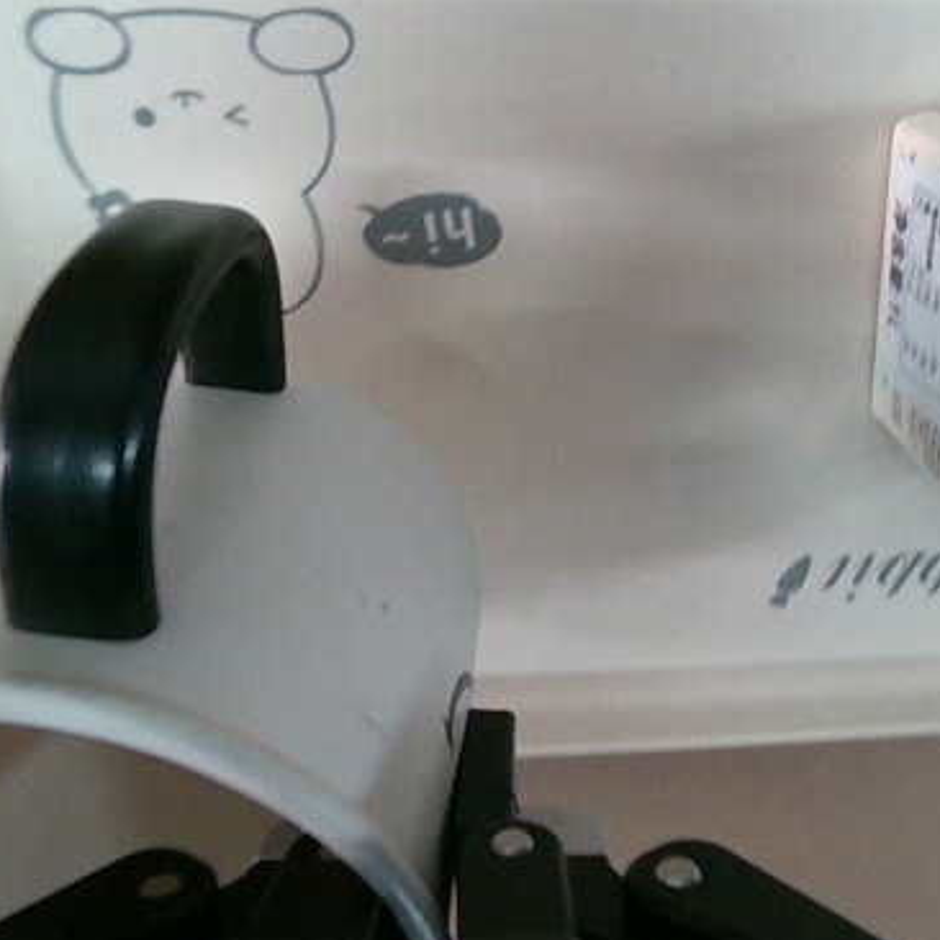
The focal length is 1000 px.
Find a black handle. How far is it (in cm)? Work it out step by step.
Pixel: (173, 278)
Endpoints: (11, 625), (231, 210)
Size in pixels = sqrt((231 - 11)^2 + (625 - 210)^2) = 470 px
True size ≈ 5.1 cm
Depth = focal length * true size / size in pixels = 1000 * 5.1 / 470 = 10.9 cm
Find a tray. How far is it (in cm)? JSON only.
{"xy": [553, 73], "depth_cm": 19.6}
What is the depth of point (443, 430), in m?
0.231
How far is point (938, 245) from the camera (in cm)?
19.2
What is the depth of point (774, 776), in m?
0.297
